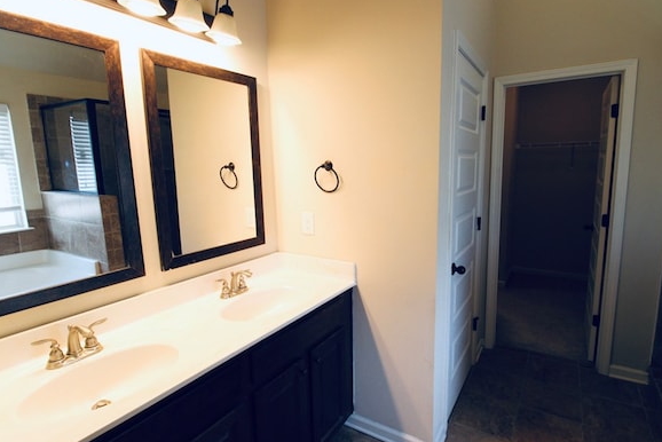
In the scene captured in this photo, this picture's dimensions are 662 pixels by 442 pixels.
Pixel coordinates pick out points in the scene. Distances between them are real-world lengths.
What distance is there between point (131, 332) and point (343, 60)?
1496 millimetres

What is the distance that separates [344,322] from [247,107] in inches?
48.4

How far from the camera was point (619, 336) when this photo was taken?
233 centimetres

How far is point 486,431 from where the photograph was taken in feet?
6.42

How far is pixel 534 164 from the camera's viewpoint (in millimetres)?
4325

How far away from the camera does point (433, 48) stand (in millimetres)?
1492

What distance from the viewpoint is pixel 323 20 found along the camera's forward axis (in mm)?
1751

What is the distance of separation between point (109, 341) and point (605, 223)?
9.33ft

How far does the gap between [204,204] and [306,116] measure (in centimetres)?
69

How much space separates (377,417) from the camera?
1.93 m

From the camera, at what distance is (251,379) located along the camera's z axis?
4.28 ft

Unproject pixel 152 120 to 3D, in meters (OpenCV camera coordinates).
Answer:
(-0.73, -0.41, 1.48)

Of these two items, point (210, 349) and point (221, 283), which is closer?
point (210, 349)

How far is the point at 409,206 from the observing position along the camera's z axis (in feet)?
5.41

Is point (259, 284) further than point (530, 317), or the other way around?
point (530, 317)

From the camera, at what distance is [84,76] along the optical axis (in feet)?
4.32

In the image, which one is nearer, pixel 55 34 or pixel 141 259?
pixel 55 34

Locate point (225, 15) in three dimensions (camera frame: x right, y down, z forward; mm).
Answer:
(-457, -890, 1556)

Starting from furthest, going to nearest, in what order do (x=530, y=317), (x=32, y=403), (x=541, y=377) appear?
1. (x=530, y=317)
2. (x=541, y=377)
3. (x=32, y=403)

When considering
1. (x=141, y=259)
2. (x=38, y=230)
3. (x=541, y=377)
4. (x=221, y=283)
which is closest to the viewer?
(x=38, y=230)

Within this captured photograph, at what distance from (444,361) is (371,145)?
1.17m

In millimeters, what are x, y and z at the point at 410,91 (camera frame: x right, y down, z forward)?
(356, -579, 1571)

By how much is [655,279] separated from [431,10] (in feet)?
7.14
